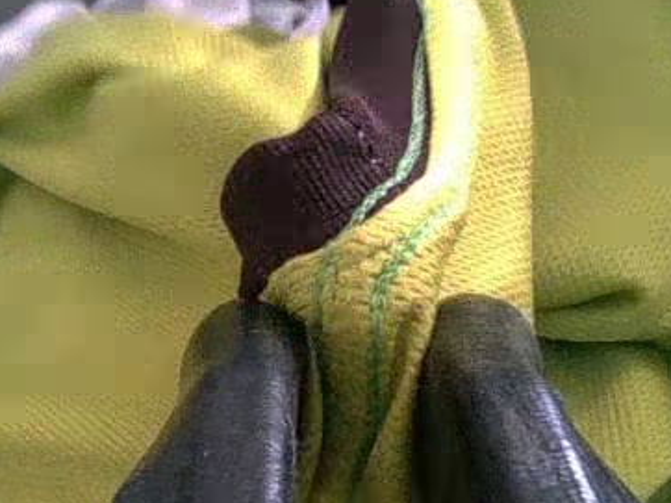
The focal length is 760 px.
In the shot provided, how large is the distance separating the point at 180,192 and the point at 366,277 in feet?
0.200

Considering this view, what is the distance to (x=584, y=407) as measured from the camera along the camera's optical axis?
0.487 ft

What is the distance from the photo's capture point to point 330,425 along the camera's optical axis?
82 millimetres

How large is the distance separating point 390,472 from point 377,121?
45mm

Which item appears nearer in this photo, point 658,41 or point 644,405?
point 644,405

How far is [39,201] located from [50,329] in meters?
0.035

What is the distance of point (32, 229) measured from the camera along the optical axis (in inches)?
6.30

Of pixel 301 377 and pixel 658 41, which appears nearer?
pixel 301 377

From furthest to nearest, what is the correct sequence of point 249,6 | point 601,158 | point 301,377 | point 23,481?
point 249,6 > point 601,158 > point 23,481 > point 301,377

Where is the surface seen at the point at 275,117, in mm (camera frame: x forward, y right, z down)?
(117, -9, -20)

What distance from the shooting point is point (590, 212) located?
154 millimetres

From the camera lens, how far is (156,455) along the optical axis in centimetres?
6.5

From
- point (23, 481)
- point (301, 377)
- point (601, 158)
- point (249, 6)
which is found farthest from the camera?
point (249, 6)

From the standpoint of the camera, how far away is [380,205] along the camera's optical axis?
3.40 inches

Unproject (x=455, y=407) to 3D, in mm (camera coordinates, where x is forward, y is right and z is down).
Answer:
(71, 11, 15)

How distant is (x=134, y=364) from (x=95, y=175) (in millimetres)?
41

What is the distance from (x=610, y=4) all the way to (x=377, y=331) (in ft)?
0.524

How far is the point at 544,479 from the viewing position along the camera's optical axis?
0.203 ft

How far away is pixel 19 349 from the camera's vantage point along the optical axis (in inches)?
5.60

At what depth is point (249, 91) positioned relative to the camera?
124mm

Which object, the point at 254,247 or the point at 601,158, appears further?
the point at 601,158

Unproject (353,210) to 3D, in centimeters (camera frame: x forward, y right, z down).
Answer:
(8.6, 0.2, -0.4)
